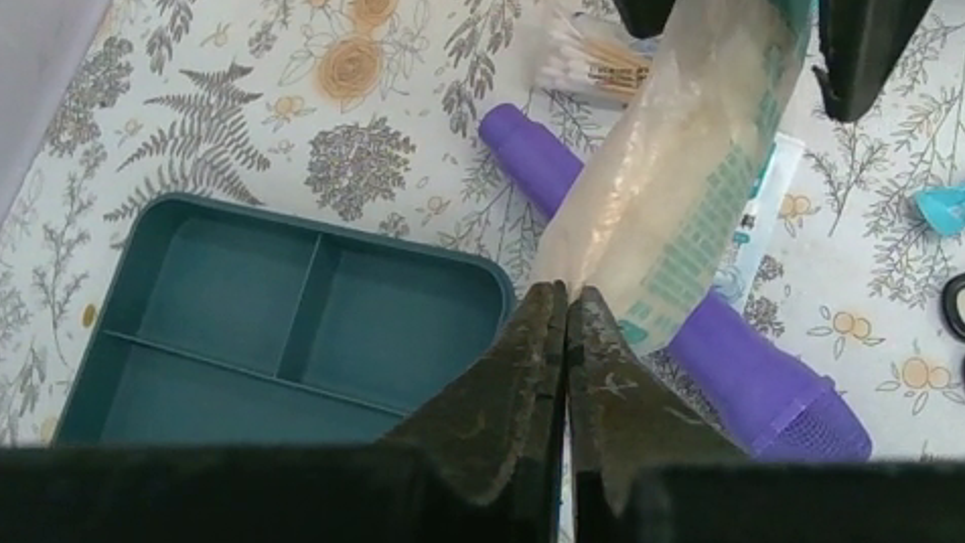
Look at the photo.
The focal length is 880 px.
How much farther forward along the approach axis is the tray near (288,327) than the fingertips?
6 inches.
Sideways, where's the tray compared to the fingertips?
Left by 6 inches.
